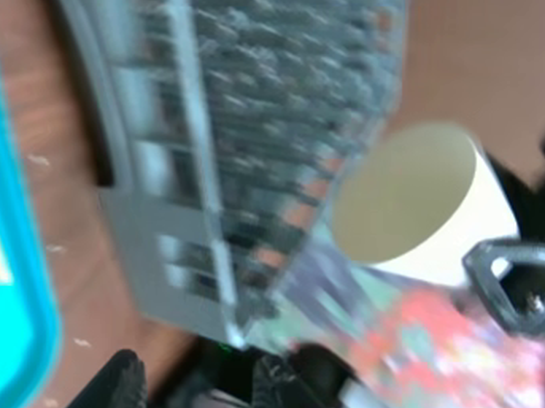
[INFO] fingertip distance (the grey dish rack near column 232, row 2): 0.41 m
